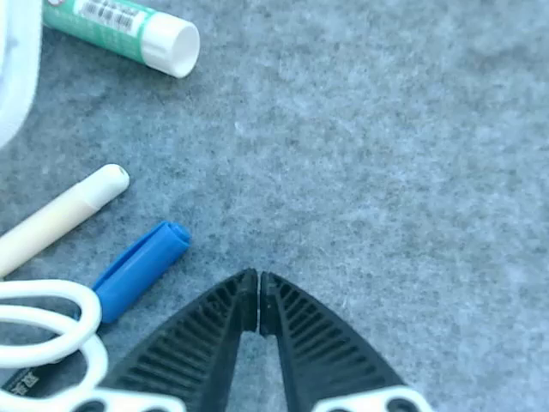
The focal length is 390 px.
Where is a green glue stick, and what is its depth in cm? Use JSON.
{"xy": [121, 29], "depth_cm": 14.0}
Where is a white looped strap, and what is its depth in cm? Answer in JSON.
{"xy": [43, 322], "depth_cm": 12.8}
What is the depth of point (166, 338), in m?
0.095
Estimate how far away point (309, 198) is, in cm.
14.1
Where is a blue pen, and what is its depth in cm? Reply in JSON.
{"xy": [138, 269], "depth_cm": 13.5}
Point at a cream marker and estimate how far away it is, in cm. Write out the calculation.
Pixel: (60, 215)
Opposite edges: (48, 203), (68, 231)
Span in pixels = √((68 - 48)² + (231 - 203)²) = 34 px
True span ≈ 1.2 cm
Distance from the camera = focal length · true span / span in pixels = 390 · 1.2 / 34 = 13.8 cm
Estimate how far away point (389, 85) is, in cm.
14.6
